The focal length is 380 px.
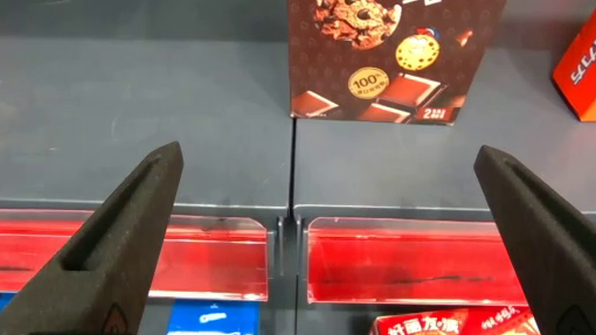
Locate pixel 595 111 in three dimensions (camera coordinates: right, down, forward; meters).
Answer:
(0.169, -0.032, 0.213)

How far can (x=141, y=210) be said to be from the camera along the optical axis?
0.299 ft

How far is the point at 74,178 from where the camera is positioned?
0.194 metres

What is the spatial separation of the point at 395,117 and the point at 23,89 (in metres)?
0.223

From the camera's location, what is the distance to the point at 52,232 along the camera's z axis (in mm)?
178

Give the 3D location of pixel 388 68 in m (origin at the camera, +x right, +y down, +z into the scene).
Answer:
(0.045, -0.049, 0.189)

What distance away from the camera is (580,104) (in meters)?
0.218

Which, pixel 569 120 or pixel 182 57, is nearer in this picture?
pixel 569 120

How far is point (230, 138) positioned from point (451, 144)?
0.122m

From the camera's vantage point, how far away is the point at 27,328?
0.063 meters

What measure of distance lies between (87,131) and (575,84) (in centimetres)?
28.2

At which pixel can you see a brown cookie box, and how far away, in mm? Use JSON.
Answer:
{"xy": [393, 34], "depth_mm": 175}

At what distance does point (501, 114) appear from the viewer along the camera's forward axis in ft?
0.730

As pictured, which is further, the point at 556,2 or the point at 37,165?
the point at 556,2

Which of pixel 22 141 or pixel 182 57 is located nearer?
pixel 22 141

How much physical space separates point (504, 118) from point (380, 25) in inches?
4.07

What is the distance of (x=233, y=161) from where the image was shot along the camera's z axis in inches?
7.91

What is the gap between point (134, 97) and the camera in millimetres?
230
